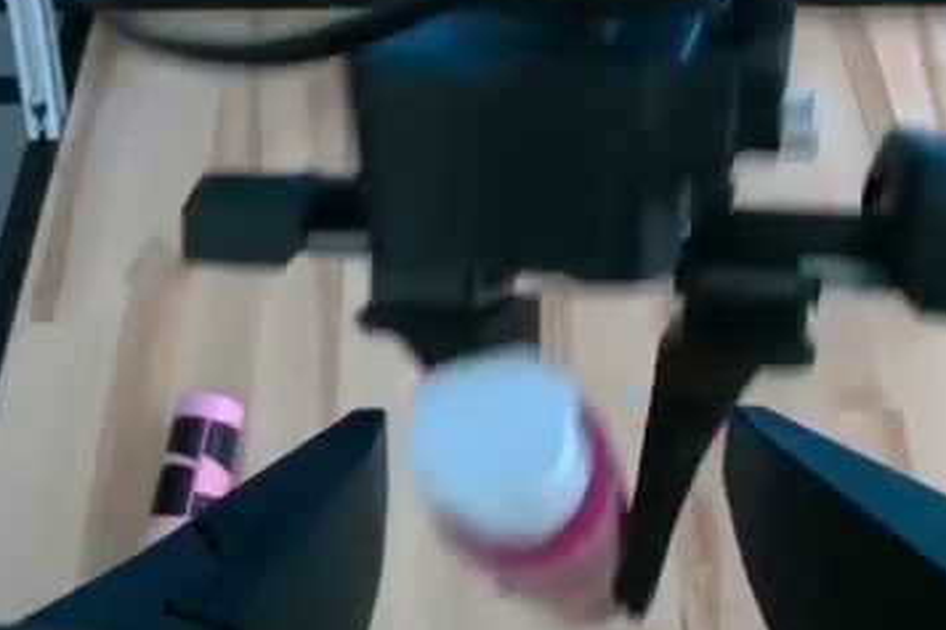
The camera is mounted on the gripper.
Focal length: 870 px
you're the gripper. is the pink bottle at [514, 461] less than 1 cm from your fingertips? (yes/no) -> no
